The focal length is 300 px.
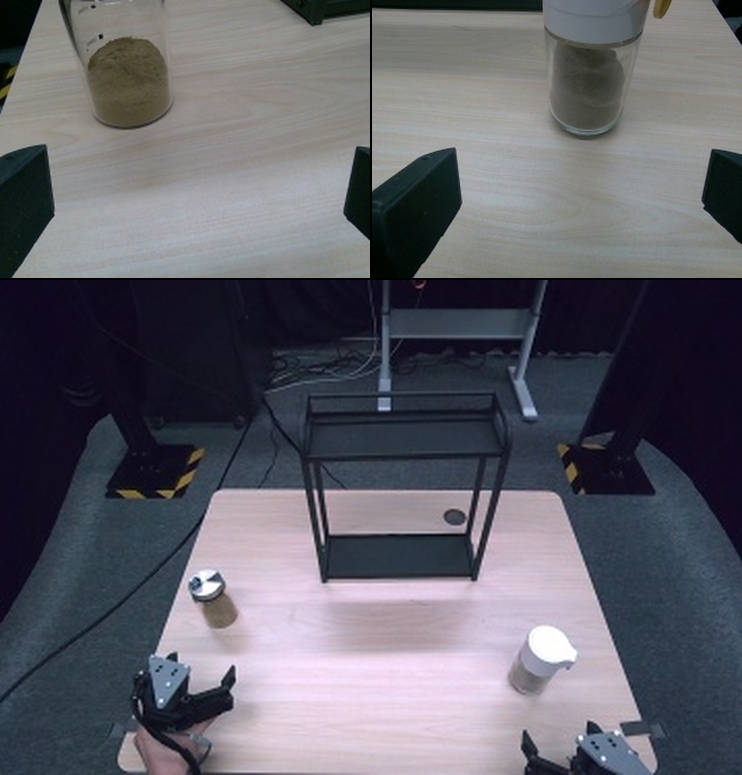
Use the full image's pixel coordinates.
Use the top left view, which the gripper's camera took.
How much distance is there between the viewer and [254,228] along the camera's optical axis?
165mm

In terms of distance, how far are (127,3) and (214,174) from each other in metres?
0.115

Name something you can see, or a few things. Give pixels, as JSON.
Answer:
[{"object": "upright glass spice jar", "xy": [119, 49]}]

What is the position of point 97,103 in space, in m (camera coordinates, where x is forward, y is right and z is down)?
(0.212, -0.063, -0.025)

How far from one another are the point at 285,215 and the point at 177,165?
0.070 m

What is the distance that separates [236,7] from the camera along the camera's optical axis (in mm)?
365

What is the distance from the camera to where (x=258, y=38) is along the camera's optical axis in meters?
0.307

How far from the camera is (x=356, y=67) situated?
26.3 centimetres

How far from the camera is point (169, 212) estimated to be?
0.569ft

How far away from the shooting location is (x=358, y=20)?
0.323 m

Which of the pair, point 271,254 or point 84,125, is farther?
point 84,125

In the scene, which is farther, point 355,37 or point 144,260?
point 355,37

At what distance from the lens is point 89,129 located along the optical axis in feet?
0.728

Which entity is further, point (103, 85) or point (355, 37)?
point (355, 37)

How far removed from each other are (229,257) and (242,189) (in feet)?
0.139

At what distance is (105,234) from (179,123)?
94 millimetres

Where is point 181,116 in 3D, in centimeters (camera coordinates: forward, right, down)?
(22.8, -0.2, -1.7)

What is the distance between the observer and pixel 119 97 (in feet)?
0.677
